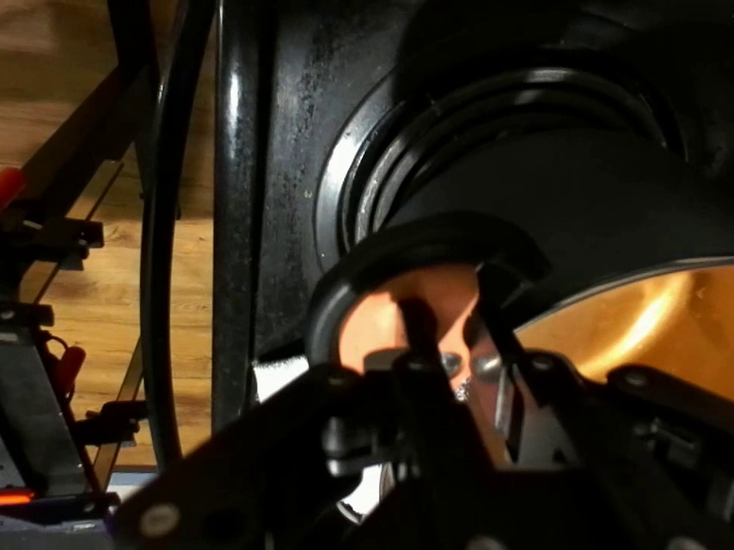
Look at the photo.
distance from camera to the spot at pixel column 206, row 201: 129.7 cm
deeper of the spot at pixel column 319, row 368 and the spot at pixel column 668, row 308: the spot at pixel column 668, row 308
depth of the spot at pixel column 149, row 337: 45.5 cm
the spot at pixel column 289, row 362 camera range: 37.3 cm
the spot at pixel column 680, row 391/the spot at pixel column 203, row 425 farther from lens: the spot at pixel column 203, row 425
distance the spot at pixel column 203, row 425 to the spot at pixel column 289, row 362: 152.8 cm
